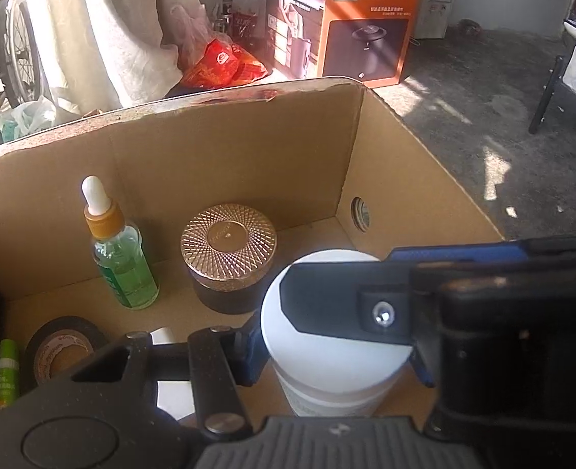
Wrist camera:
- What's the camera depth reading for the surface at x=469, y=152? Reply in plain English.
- The estimated depth of the surface at x=469, y=152 from the camera is 47 inches.
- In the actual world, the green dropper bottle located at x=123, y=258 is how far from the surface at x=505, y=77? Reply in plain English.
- The estimated distance from the surface at x=505, y=77 to the green dropper bottle located at x=123, y=258 is 83 inches.
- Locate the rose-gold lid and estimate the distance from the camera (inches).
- x=228, y=242, 9 inches
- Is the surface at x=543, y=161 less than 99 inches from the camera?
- yes
